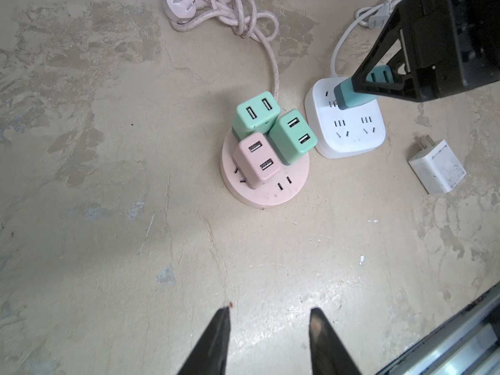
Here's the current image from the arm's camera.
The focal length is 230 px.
offset from gripper axis to the white plug at 178,2 (centimeters): left 10 / up 13
the white plug at 178,2 depth (from camera) (centimeters): 27
the white power strip at 349,131 depth along approach from fingertips (centimeters): 21
the white power strip at 349,131 L/R of the jaws: right
